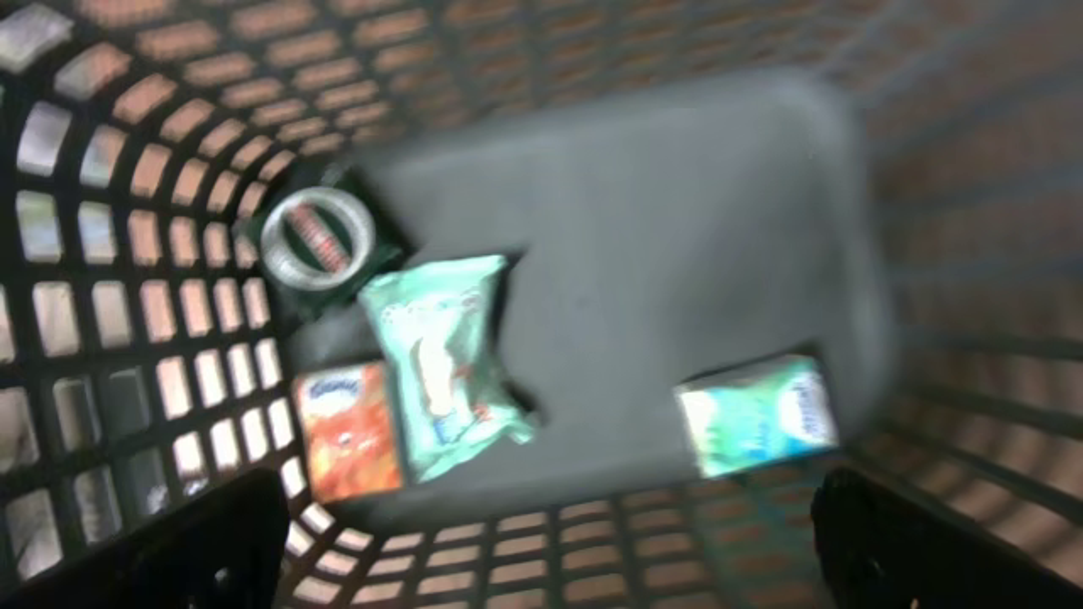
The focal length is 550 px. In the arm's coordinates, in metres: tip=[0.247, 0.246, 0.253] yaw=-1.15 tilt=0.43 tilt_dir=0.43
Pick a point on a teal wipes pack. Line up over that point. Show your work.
Teal wipes pack: at (427, 303)
Going straight down, the gripper lands at: (543, 351)
Error right in the image ≈ -0.064 m
Error up in the image ≈ 0.029 m
Image right, in the arm's axes = (cos(yaw), sin(yaw)) = (cos(-1.15), sin(-1.15)) = (0.408, -0.913)
Image up, in the arm's axes = (-sin(yaw), cos(yaw)) = (0.913, 0.408)
Move = error right × image right + error up × image up = -0.064 × (0.408, -0.913) + 0.029 × (0.913, 0.408) = (0.000, 0.070) m
Goal = tip + move = (0.247, 0.246) + (0.000, 0.070) = (0.247, 0.316) m
Distance to move = √(0.000² + 0.070²) = 0.070 m
Lined up already (within 0.02 m)? 0.070 ≥ 0.02, so no
